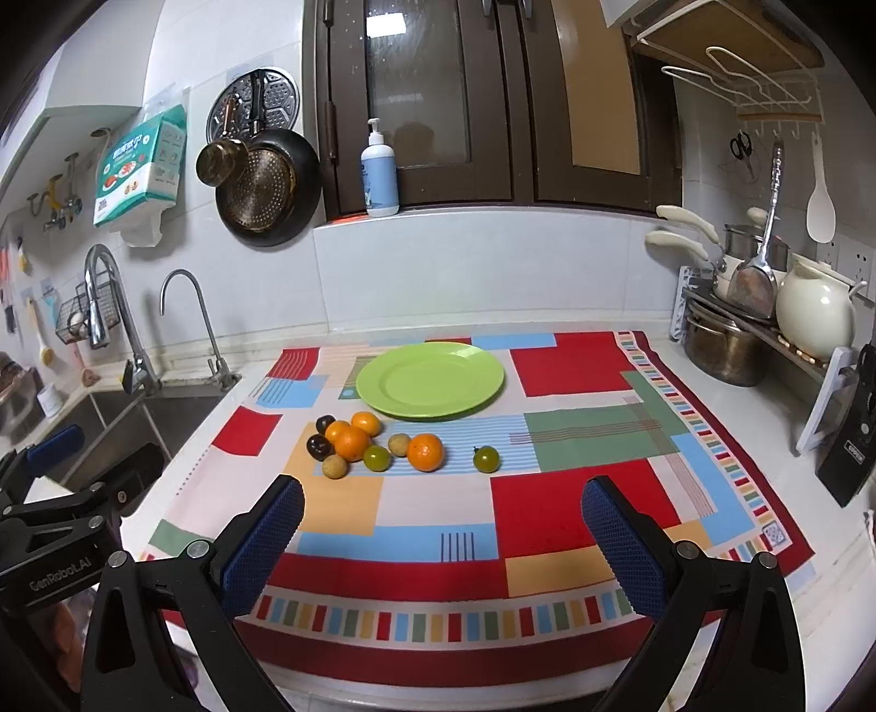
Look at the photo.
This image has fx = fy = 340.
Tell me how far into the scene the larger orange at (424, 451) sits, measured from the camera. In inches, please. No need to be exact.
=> 13
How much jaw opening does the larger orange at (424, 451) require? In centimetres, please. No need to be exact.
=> 4
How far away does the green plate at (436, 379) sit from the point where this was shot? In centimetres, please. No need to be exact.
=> 52
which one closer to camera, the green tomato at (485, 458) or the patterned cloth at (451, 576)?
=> patterned cloth
